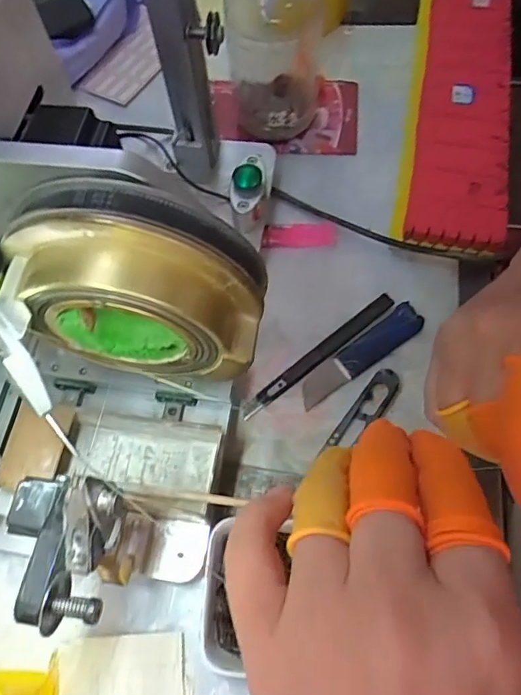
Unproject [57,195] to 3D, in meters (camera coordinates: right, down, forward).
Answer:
(-0.082, -0.061, 0.204)

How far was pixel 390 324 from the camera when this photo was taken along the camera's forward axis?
0.380 metres

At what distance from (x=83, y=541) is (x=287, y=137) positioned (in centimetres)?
36.9

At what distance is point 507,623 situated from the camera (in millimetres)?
122

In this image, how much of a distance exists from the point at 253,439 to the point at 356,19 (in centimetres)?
43.2

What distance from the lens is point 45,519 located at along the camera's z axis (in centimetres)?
22.7

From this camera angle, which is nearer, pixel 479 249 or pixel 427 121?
pixel 479 249

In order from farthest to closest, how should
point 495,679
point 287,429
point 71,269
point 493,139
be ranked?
point 493,139
point 287,429
point 71,269
point 495,679

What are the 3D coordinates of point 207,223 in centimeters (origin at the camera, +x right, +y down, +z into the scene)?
(-2.1, -5.1, 20.8)

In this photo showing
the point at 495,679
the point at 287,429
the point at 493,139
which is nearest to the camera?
the point at 495,679

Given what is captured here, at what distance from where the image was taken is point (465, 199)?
0.405m

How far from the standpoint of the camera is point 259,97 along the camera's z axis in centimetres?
44.6

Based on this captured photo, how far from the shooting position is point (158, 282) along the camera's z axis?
20.2 cm

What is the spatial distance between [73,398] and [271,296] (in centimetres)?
16.4

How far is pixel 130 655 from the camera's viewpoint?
307 mm

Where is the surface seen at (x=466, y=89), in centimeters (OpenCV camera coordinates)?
(17.8, -22.4, 44.3)

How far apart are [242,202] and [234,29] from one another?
0.148 metres

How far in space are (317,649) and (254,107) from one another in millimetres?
429

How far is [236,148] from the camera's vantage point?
0.439 metres

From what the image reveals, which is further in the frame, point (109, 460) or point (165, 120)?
point (165, 120)

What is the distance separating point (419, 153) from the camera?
0.422 m

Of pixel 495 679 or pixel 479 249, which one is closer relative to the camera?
pixel 495 679

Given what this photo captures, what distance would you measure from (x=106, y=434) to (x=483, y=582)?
266 mm
